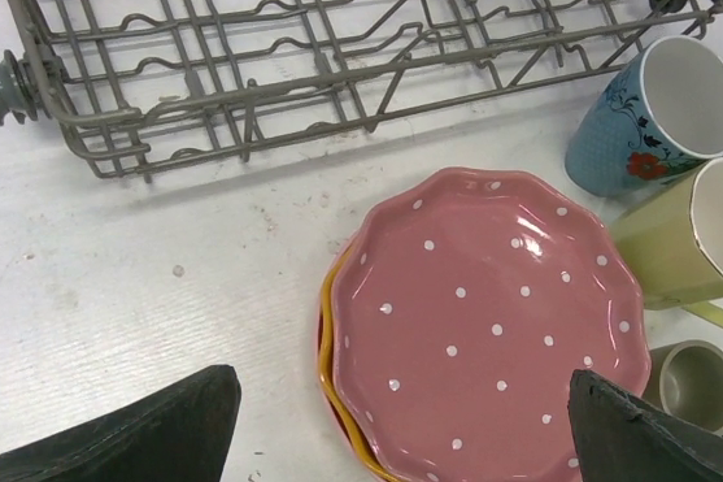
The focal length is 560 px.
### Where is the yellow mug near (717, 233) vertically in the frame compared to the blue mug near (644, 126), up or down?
down

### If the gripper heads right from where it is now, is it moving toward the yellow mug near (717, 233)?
yes

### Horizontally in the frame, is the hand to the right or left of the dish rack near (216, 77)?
right

